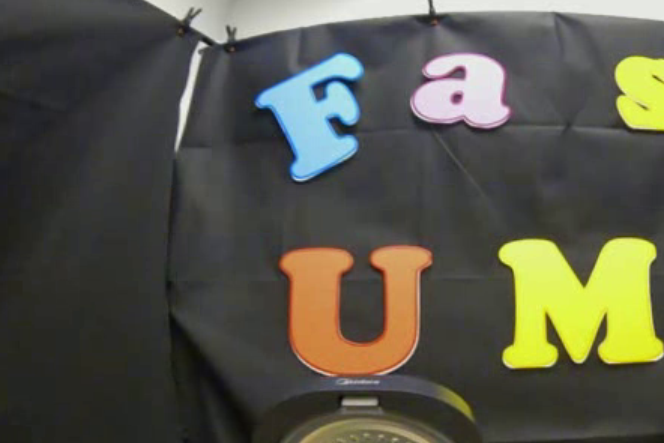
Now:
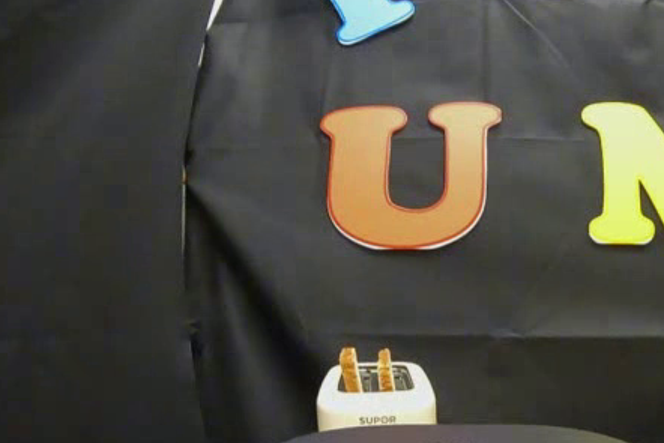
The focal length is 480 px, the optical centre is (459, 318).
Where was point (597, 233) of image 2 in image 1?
[509, 360]
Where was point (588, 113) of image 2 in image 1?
[504, 252]
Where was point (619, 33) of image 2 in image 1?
[537, 167]
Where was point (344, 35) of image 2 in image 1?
[297, 171]
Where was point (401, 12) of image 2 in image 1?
[346, 149]
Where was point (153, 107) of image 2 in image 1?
[134, 239]
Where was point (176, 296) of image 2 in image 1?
[168, 405]
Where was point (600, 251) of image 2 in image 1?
[512, 374]
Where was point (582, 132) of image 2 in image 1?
[499, 270]
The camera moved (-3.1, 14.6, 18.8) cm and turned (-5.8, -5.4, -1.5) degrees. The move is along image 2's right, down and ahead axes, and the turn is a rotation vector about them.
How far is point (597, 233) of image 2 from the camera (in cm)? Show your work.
Match in image 1: (509, 360)
Lens distortion: too large to triangulate
Depth by eye ≈ 69.7 cm
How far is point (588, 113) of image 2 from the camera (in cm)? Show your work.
Match in image 1: (504, 252)
Lens distortion: too large to triangulate
Depth by eye ≈ 69.2 cm
